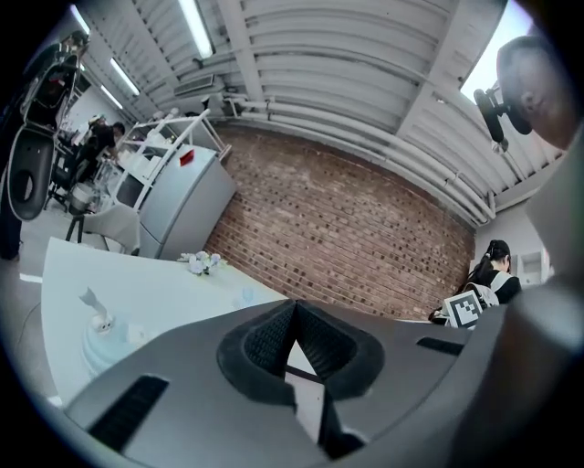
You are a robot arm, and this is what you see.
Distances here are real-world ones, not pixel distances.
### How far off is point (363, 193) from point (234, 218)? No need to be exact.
That's roughly 60 in.

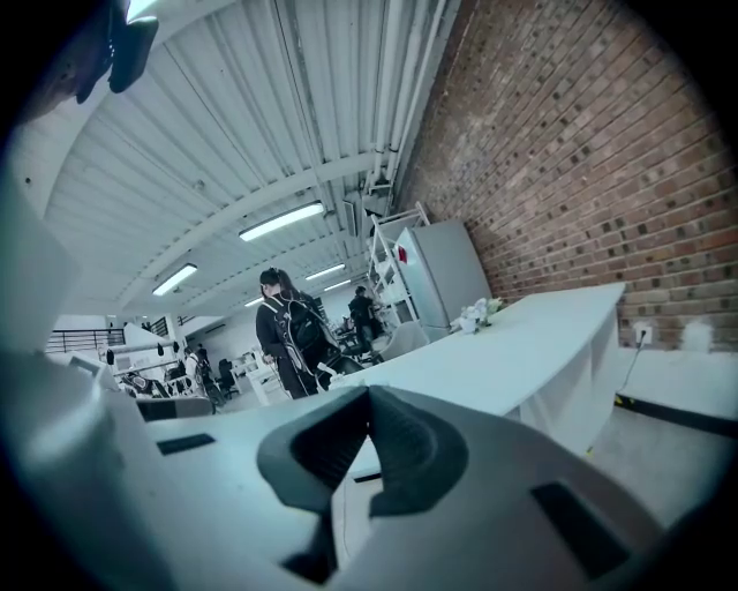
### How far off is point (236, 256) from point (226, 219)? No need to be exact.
That's roughly 59 in.

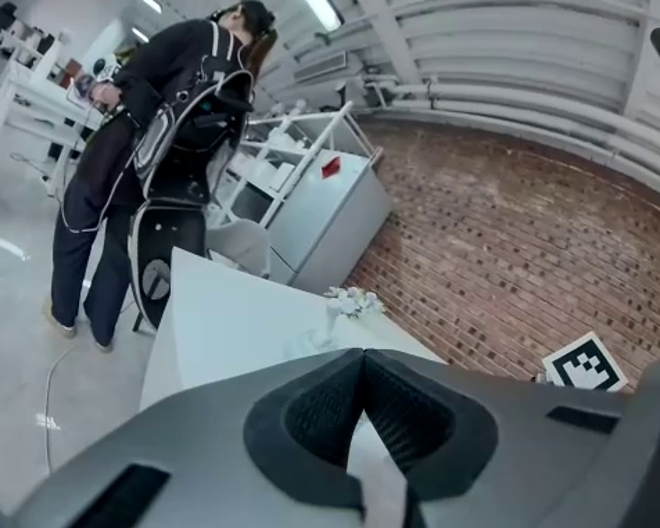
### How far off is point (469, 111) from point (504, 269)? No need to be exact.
That's roughly 54 in.

